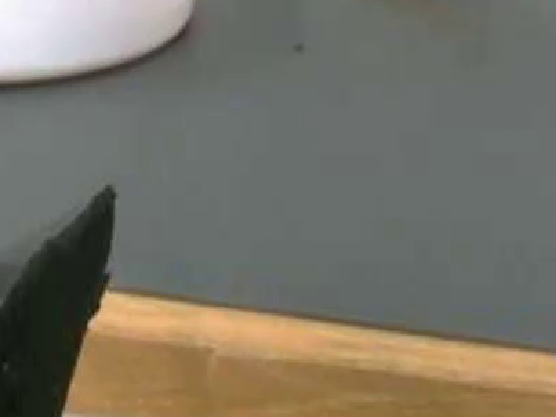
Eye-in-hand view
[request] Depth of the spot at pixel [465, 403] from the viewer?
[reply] 0.194 m
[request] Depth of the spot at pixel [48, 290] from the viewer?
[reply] 0.107 m
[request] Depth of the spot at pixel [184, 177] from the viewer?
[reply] 0.239 m
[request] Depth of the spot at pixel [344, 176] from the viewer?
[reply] 0.255 m
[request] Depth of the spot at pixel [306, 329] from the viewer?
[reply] 0.193 m
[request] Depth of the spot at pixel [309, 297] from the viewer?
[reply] 0.201 m
